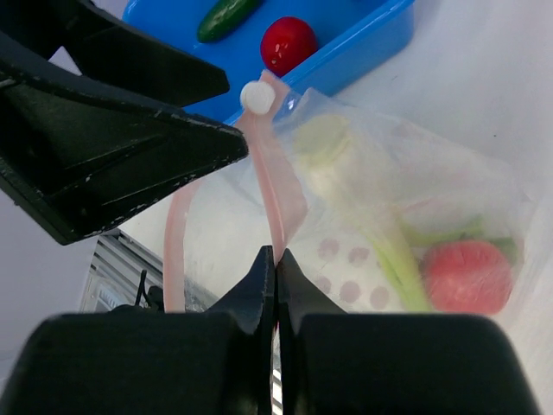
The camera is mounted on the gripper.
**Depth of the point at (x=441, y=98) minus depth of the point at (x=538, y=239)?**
2.3 inches behind.

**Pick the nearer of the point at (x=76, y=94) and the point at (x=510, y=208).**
It looks like the point at (x=76, y=94) is nearer.

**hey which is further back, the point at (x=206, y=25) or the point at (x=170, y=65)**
The point at (x=206, y=25) is further.

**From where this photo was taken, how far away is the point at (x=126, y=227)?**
I'd estimate 27.6 inches.

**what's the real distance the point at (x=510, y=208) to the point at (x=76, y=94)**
I get 15.6 inches.

